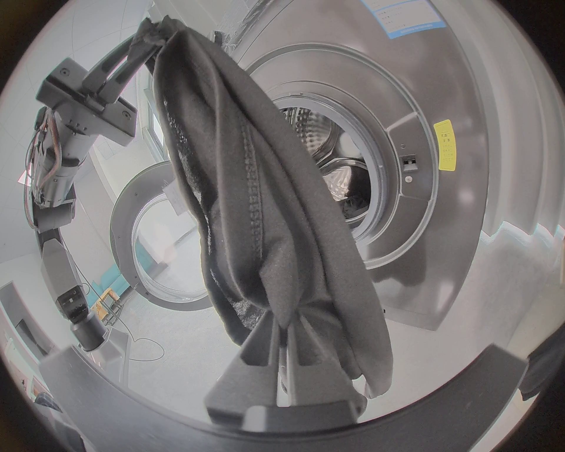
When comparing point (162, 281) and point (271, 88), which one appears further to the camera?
point (162, 281)

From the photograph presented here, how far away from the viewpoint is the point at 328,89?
5.90 inches

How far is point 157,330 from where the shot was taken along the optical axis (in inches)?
29.47

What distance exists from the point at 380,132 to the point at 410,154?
1.73 inches

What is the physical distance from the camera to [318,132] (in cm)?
46.4

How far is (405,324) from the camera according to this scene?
31.8 cm

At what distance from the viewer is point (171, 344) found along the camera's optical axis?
2.039 feet

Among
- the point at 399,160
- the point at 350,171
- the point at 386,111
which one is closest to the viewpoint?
the point at 386,111

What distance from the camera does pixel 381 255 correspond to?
0.849ft

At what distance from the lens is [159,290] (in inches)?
13.06

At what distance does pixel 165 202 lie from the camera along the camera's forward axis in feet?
1.069

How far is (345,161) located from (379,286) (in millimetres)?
399

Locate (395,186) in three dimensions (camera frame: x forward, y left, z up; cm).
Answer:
(17.4, -15.1, 5.4)

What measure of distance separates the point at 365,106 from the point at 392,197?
0.409 feet

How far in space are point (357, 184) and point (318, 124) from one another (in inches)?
9.85

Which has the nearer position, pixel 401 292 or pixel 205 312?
pixel 401 292

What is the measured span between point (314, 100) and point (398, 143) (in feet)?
0.398

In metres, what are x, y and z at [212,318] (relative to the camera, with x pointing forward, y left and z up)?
(0.697, 0.381, -0.496)

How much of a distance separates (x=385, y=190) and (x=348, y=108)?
0.120 m

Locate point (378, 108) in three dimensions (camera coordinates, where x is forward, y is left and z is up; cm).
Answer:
(13.0, -10.9, 13.5)

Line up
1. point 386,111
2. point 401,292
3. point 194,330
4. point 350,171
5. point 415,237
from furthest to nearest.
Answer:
point 194,330, point 350,171, point 401,292, point 415,237, point 386,111

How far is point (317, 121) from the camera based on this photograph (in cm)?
44.2

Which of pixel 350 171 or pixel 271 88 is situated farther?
pixel 350 171
